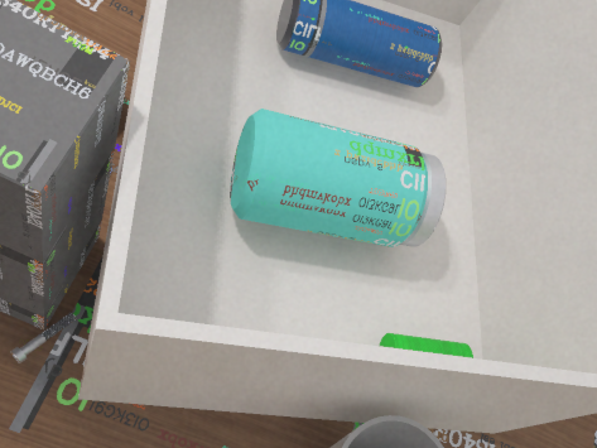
How far is the can at (x=357, y=37) from where the picture was taken (mm)? 531mm.
What's the range from the camera to the spot at pixel (x=583, y=292) (mm)? Depth: 412mm.
Which has more distance from the camera: the spot at pixel (x=287, y=58) or the box at (x=17, y=148)? I'd go with the spot at pixel (x=287, y=58).
how far away is the jar at (x=335, y=182) from the camera in this shot
Report lengths in mm. It's 436mm away.
is the spot at pixel (x=232, y=147) further away than 700mm from cam no
Is the spot at pixel (x=441, y=70) or is the spot at pixel (x=205, y=266) the farther one from the camera? It's the spot at pixel (x=441, y=70).
How far does the camera sit from the spot at pixel (x=528, y=303) (mm)? Depth: 464mm.
